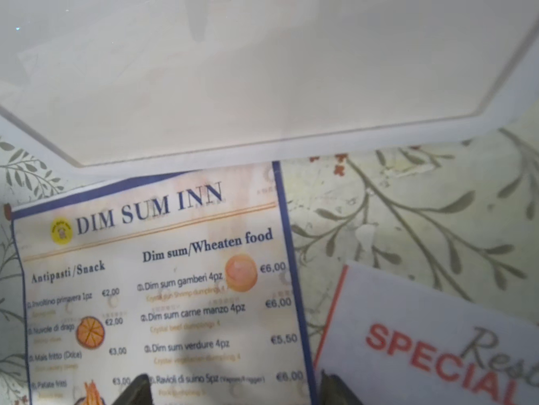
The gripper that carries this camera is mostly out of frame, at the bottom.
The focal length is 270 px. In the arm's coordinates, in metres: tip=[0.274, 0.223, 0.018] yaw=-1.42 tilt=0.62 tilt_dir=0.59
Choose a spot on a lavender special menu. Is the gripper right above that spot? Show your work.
Lavender special menu: pixel (471, 375)
Going straight down, the gripper lands at: (249, 378)
Error right in the image ≈ 0.073 m
Error up in the image ≈ 0.009 m
Image right, in the arm's axes = (cos(yaw), sin(yaw)) = (cos(-1.42), sin(-1.42)) = (0.150, -0.989)
Image up, in the arm's axes = (-sin(yaw), cos(yaw)) = (0.989, 0.150)
Move = error right × image right + error up × image up = 0.073 × (0.150, -0.989) + 0.009 × (0.989, 0.150) = (0.020, -0.071) m
New position = tip + move = (0.274, 0.223) + (0.020, -0.071) = (0.294, 0.152) m
Length of the move = √(0.020² + (-0.071)²) = 0.074 m
Lined up (within 0.02 m)? 0.074 ≥ 0.02, so no
